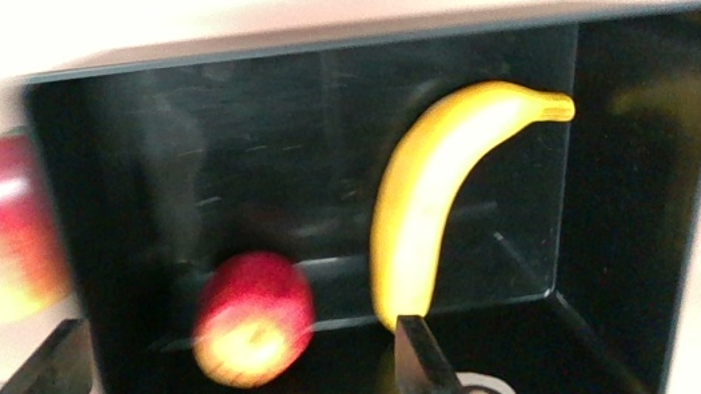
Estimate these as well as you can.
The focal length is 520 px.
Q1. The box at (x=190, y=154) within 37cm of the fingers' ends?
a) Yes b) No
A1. a

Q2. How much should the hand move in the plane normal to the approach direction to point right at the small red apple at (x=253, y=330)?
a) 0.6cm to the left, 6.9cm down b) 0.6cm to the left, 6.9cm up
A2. a

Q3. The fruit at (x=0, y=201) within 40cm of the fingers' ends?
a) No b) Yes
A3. b

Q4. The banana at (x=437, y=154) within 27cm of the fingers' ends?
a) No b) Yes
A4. b

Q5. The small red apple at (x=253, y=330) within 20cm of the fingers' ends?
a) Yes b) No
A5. a

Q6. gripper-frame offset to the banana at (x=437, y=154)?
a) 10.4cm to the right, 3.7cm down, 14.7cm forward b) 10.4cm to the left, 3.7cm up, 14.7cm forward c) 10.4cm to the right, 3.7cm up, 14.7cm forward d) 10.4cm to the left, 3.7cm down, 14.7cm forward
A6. c

